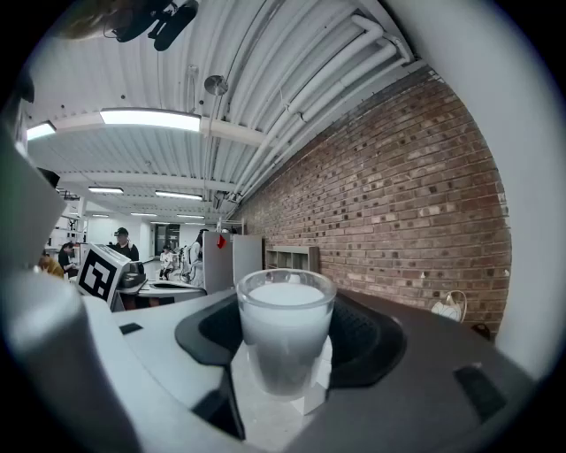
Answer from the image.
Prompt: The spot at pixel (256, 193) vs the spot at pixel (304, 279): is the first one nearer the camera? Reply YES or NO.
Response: NO

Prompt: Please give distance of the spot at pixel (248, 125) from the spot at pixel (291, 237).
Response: ~1.60 metres

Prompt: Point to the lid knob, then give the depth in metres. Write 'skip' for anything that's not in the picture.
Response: skip

